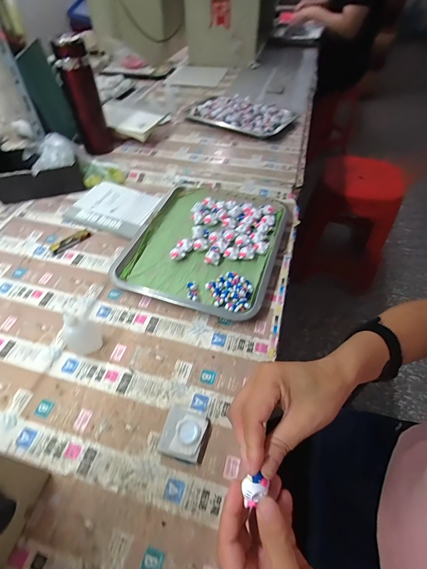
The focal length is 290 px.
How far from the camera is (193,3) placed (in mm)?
998

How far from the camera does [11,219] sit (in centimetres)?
60.8

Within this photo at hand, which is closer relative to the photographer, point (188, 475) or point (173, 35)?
point (188, 475)

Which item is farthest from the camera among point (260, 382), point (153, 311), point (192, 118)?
point (192, 118)

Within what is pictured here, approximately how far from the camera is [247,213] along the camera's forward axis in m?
0.59

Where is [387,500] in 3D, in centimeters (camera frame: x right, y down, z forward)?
(20.4, 25.5, 34.6)

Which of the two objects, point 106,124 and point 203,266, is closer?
point 203,266

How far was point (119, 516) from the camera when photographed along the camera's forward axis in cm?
29.8

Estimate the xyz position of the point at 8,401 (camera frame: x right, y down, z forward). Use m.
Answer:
(-0.266, 0.152, 0.373)

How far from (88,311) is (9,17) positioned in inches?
21.67

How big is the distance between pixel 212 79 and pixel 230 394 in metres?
1.13

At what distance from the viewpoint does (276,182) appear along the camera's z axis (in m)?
0.65

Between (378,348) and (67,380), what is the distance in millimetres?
385

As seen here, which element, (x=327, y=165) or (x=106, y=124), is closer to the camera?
(x=106, y=124)

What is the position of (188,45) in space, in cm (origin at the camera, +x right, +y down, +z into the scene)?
(-9.7, -92.6, 114.7)

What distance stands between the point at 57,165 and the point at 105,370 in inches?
18.80

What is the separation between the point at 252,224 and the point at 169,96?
0.60 meters

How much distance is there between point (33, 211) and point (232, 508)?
65.5 cm

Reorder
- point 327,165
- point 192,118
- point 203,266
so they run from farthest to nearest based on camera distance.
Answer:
point 327,165
point 192,118
point 203,266

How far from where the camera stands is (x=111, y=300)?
0.48 m

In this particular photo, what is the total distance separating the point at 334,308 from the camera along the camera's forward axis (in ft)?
4.06

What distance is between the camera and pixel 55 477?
0.32 m

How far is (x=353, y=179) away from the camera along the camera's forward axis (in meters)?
1.04
